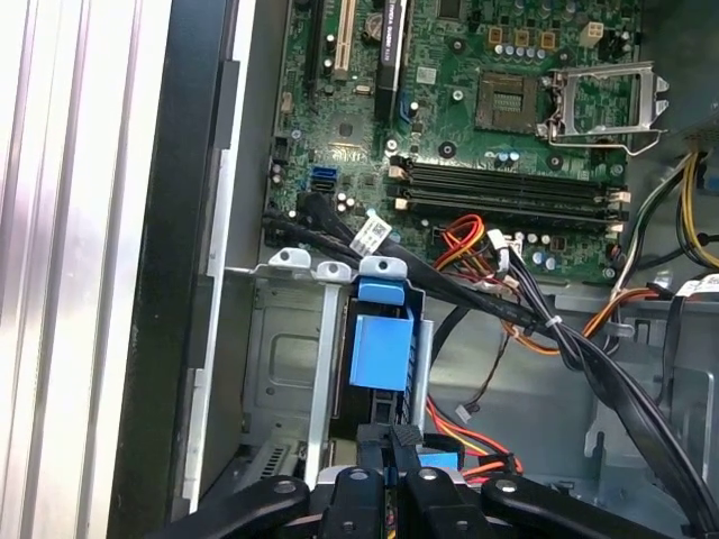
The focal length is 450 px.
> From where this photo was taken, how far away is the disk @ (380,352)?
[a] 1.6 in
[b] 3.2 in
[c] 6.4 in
[c] 6.4 in
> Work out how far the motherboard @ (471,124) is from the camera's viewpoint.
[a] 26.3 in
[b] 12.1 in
[b] 12.1 in
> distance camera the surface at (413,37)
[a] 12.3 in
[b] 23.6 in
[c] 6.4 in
[a] 12.3 in
